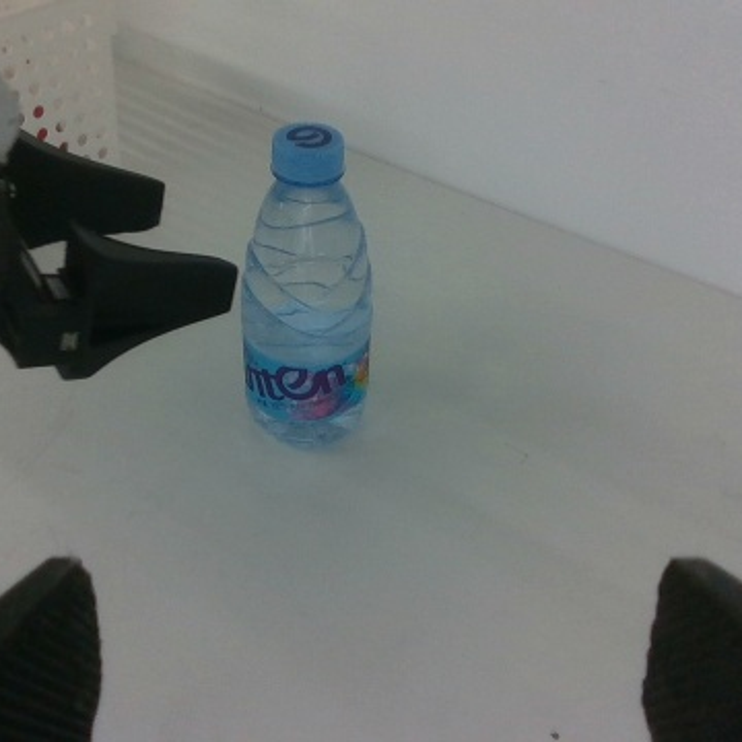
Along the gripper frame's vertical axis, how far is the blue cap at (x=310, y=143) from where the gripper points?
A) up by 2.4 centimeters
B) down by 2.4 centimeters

A

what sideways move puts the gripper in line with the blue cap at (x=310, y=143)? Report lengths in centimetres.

Left by 1.7 centimeters.

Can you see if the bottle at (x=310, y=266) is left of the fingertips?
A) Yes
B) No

A

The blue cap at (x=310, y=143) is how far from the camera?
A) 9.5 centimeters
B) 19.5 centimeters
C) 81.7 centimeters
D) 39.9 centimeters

D

